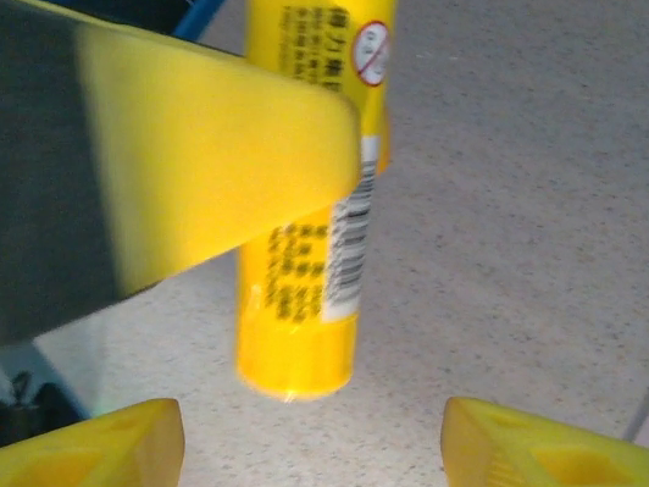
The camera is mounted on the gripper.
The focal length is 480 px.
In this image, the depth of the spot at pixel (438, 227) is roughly 44.0 cm.
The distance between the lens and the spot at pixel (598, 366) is 35.5 cm.
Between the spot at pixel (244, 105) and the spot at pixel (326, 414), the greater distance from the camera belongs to the spot at pixel (326, 414).
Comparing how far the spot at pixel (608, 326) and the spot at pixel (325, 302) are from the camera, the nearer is the spot at pixel (325, 302).
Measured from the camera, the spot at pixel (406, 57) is 52.1 cm away.
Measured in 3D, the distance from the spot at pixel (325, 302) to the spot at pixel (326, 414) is 36.1 cm.
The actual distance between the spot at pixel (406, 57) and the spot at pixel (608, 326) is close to 33.1 cm.
